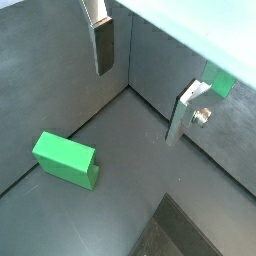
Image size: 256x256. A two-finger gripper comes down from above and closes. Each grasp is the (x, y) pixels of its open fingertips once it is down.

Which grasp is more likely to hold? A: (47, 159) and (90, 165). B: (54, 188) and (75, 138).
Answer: B

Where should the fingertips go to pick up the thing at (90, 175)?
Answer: [[58, 189], [75, 138]]

